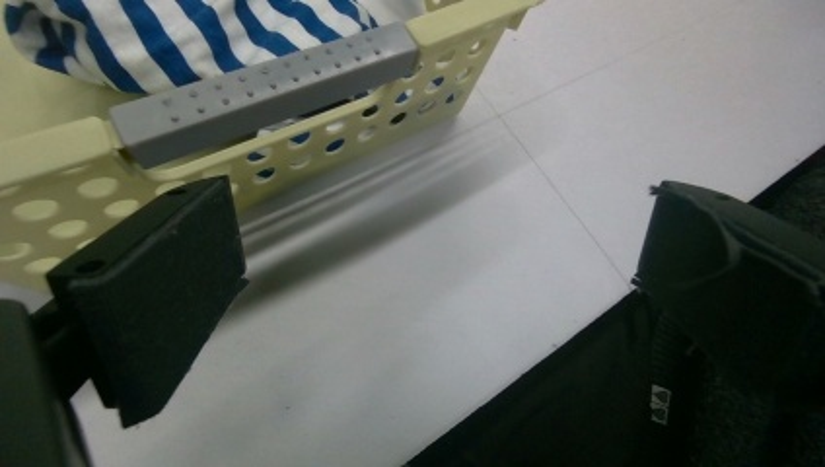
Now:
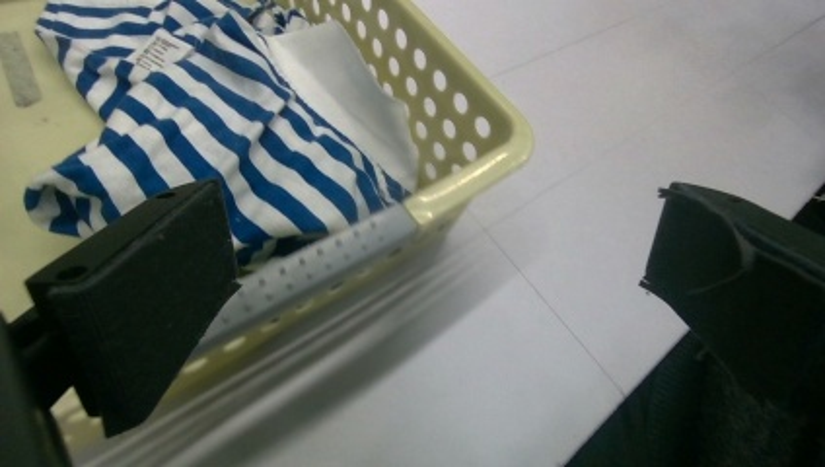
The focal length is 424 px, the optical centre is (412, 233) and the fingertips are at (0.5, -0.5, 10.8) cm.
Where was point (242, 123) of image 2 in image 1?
out of view
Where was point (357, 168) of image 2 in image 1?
[362, 23]
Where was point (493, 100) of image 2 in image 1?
out of view
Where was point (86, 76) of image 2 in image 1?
out of view
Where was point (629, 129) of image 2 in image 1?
[669, 27]
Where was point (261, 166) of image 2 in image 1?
[260, 12]
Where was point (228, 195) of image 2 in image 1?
[223, 39]
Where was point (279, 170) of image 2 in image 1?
[278, 17]
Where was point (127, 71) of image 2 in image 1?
out of view
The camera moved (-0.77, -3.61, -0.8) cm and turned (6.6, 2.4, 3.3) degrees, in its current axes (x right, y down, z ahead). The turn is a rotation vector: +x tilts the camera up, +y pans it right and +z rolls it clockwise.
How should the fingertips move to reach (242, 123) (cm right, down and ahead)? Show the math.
Same point in image 1: out of view, so can't triangulate
Depth by eye ≈ 18.8 cm
Right of the camera = (x − centre x) × depth ÷ focal length = (242 − 412) × 18.8 ÷ 424 = -7.5 cm
Down from the camera = (y − centre y) × depth ÷ focal length = (123 − 233) × 18.8 ÷ 424 = -4.9 cm
From the fingertips = (right, down, depth) − fingertips = (-7.5, -4.9, 18.8) − (0.5, -0.5, 10.8) = (-8.0, -4.4, 8.0) cm
Would closing now pinch that exact spot? no
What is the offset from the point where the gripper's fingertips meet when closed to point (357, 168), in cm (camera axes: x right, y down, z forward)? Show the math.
Same point in image 1: (362, 23)
Lens distortion: small
Without the rotation = (362, 23) rotated by (-6.6, -2.4, -3.3) degrees = (337, 83)
Disparity in y = 83 − 168 = -85 px
Pixels from centre = 83 − 233 = -150 px
Depth = (focal length × move down − pixels from centre × move ahead) ÷ disparity = (424 × (-3.61) − (-150) × (-0.8)) ÷ (-85) = (-1530.64 − 120) ÷ (-85) = -1650.64 ÷ (-85) = 19.4 cm
Right of the camera = (x − centre x) × depth ÷ focal length = (357 − 412) × 19.4 ÷ 424 = -2.5 cm
Down from the camera = (y − centre y) × depth ÷ focal length = (168 − 233) × 19.4 ÷ 424 = -3.0 cm
From the fingertips = (right, down, depth) − fingertips = (-2.5, -3.0, 19.4) − (0.5, -0.5, 10.8) = (-3.0, -2.5, 8.6) cm
Would closing now pinch that exact spot? no
